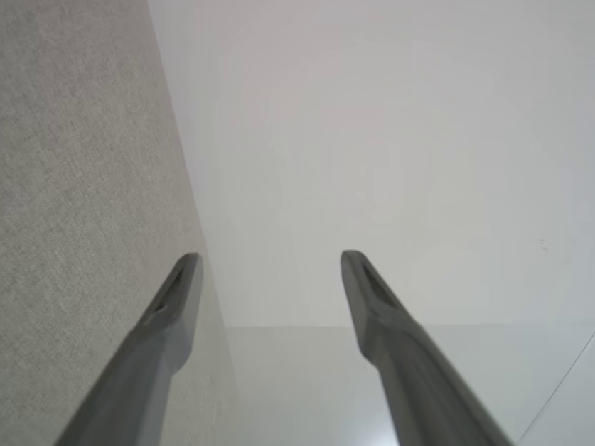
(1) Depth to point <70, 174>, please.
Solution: 0.18 metres
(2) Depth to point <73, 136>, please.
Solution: 0.18 metres
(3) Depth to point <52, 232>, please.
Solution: 0.17 metres
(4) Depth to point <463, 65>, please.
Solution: 0.40 metres
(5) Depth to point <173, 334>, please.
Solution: 0.08 metres
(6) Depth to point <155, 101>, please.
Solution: 0.31 metres
